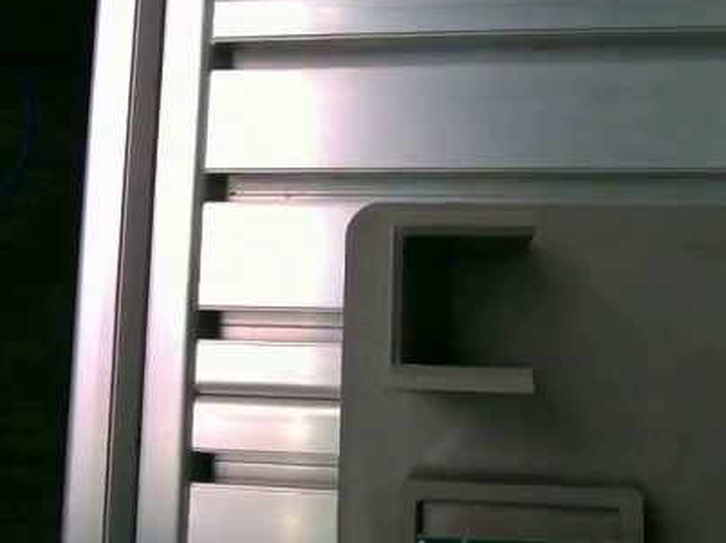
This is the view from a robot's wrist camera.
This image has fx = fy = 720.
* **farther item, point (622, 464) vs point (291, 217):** Point (291, 217).
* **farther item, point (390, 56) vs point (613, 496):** Point (390, 56).
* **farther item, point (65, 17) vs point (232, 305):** Point (65, 17).
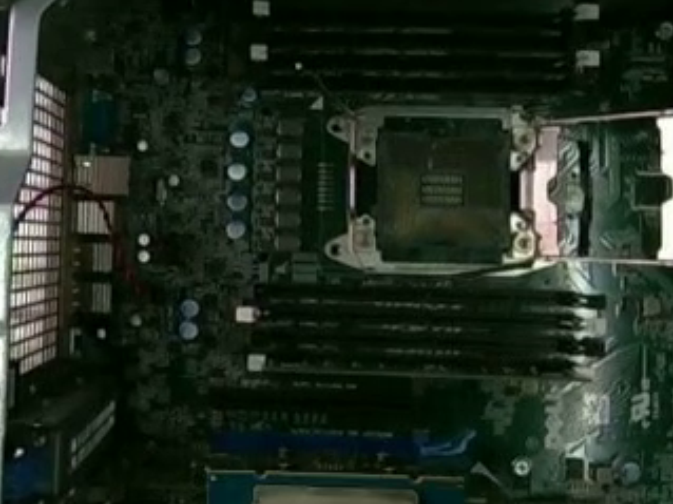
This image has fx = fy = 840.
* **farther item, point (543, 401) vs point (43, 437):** Point (543, 401).
